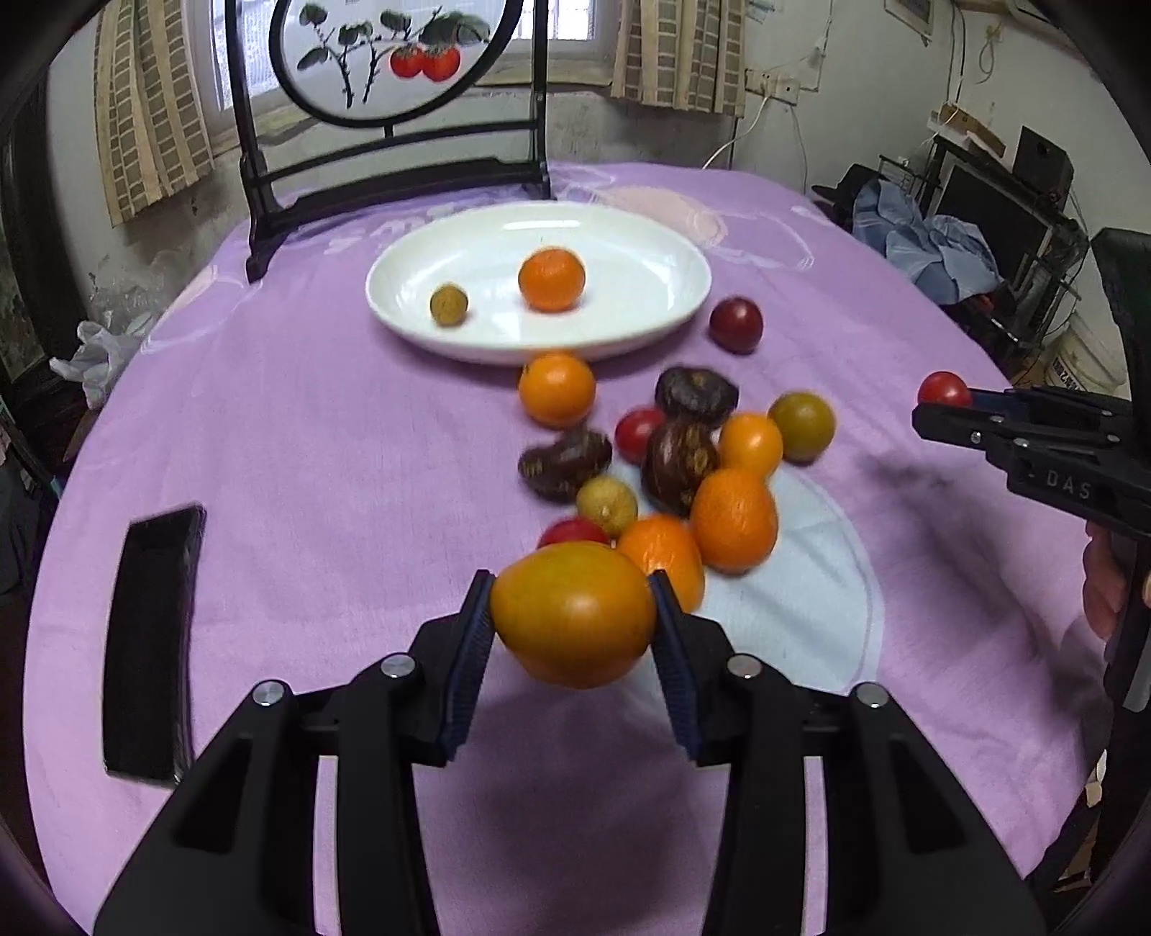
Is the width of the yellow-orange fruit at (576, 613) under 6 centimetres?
Yes.

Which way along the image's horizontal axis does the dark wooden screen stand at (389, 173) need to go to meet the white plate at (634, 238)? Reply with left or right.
right

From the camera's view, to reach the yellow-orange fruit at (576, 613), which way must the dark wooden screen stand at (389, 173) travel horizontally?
right

